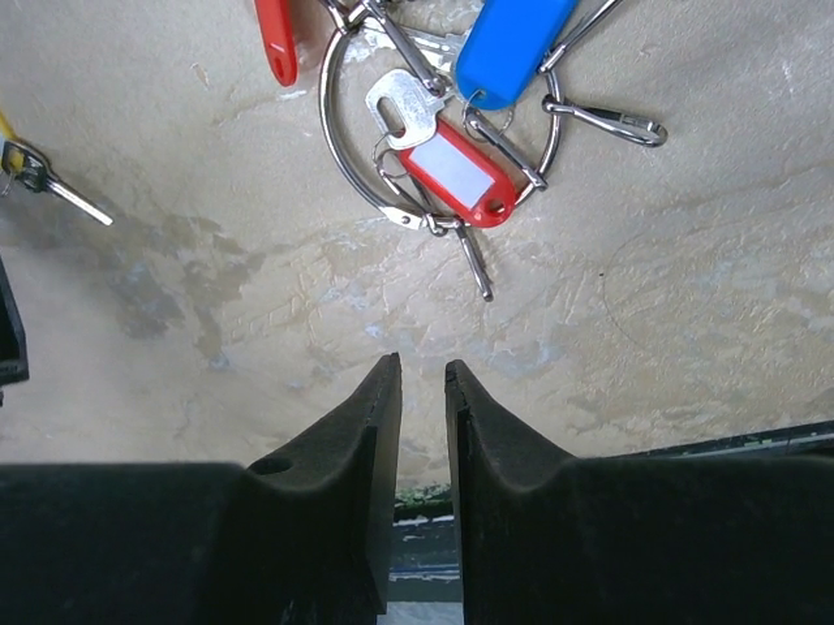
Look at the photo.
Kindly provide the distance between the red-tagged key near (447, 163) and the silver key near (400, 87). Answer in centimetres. 2.9
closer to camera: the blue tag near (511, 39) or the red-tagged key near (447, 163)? blue tag
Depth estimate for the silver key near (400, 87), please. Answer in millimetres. 171
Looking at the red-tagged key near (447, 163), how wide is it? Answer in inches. 0.9
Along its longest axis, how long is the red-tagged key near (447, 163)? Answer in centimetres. 4.0
